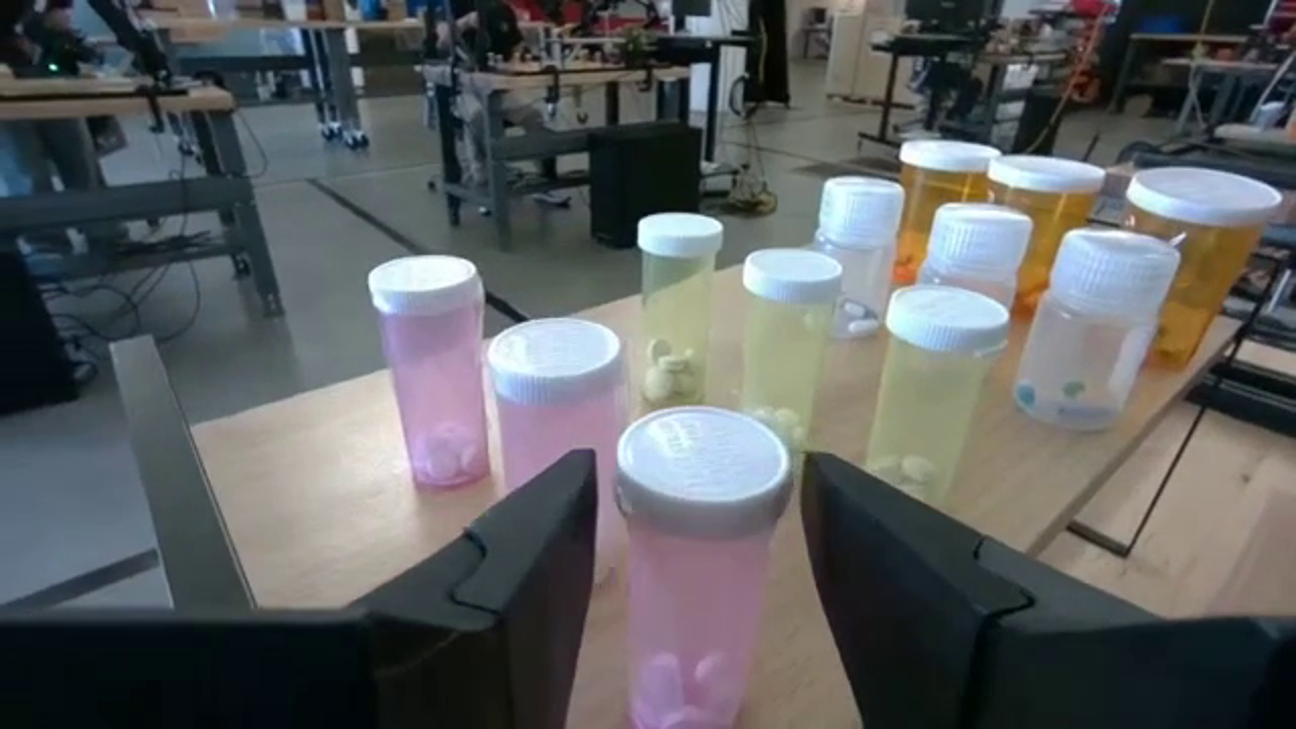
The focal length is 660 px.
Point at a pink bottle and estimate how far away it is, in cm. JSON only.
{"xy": [426, 286], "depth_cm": 15.9}
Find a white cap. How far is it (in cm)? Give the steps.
Pixel: (703, 462)
Edge pixels: (618, 472), (790, 472)
Apparent span = 790 − 618 = 172 px
Real span ≈ 2.6 cm
Depth = focal length × real span / apparent span = 660 × 2.6 / 172 = 10.0 cm
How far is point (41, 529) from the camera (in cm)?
153.4
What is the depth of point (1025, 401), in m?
0.226
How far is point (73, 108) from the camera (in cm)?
206.0
